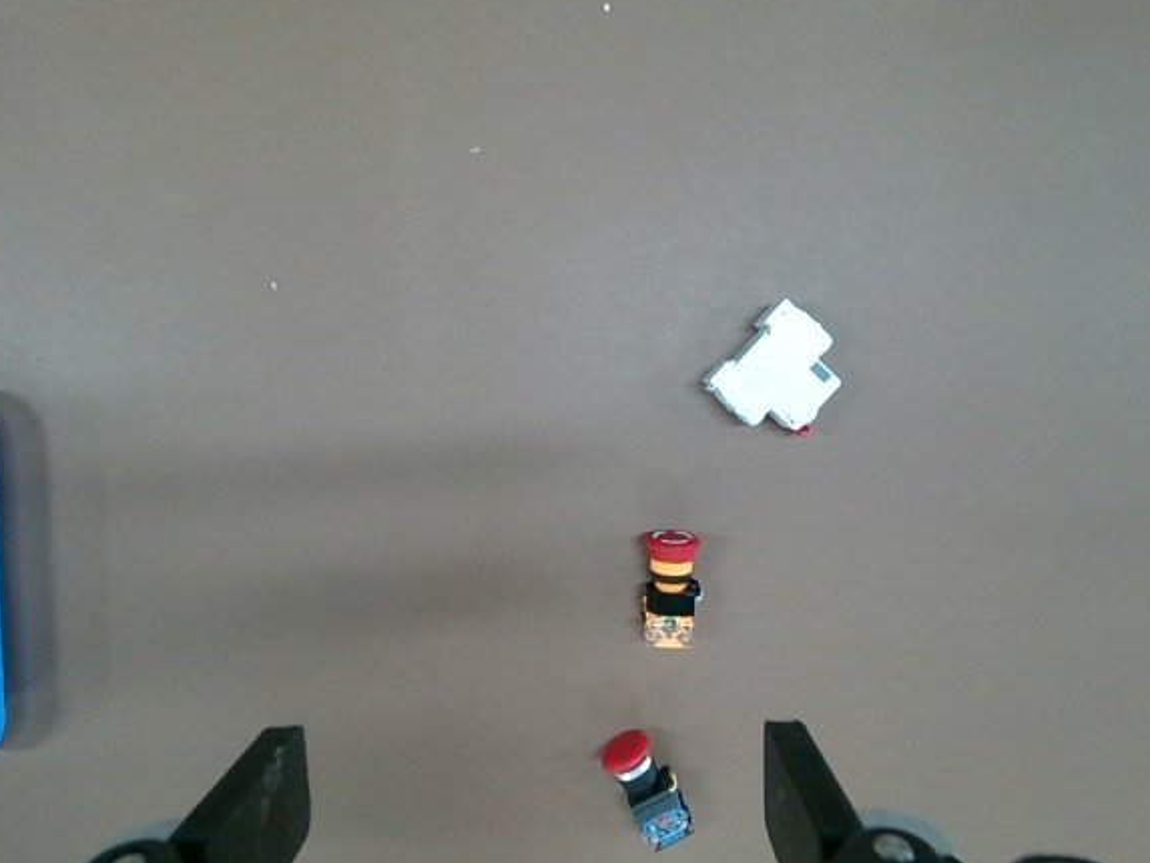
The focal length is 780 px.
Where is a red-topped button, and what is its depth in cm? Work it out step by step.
Position in the image: (669, 546)
Edges: (647, 546), (699, 546)
Span in the image = 699 - 647 = 52 px
Real span ≈ 3.5 cm
Distance = focal length · real span / span in the image = 780 · 3.5 / 52 = 52.5 cm
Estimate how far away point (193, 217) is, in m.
0.530
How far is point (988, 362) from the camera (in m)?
0.541
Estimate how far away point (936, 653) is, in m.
0.565
